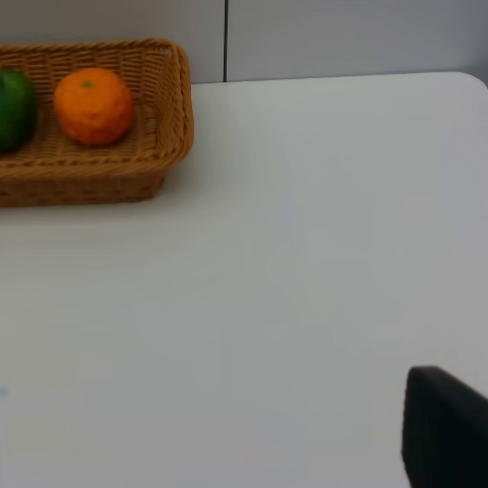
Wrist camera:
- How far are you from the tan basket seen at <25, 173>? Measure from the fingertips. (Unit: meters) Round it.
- 0.40 m
